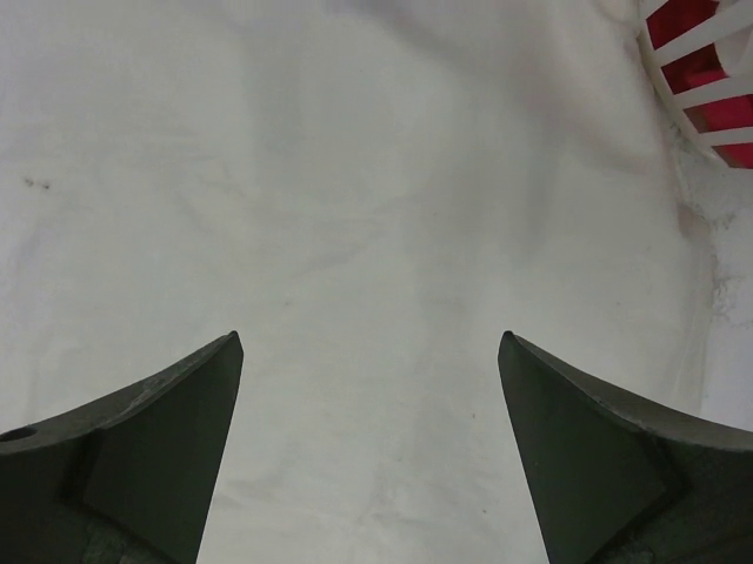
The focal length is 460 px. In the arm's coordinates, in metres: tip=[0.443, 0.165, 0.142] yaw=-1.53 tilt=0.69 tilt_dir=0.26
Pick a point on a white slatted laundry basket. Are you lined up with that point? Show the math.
White slatted laundry basket: at (725, 29)
Where the gripper would land if it went straight down: (407, 277)
Offset right in the picture ≈ 0.115 m
Offset up in the picture ≈ 0.103 m
Picture right, in the arm's axes = (cos(yaw), sin(yaw)) = (cos(-1.53), sin(-1.53)) = (0.041, -0.999)
Picture up, in the arm's axes = (-sin(yaw), cos(yaw)) = (0.999, 0.041)
Move = offset right · picture right + offset up · picture up = 0.115 · (0.041, -0.999) + 0.103 · (0.999, 0.041) = (0.108, -0.111) m
New position = tip + move = (0.443, 0.165) + (0.108, -0.111) = (0.551, 0.054) m
Length of the move = √(0.108² + (-0.111)²) = 0.155 m
Lined up (within 0.02 m)? 0.155 ≥ 0.02, so no
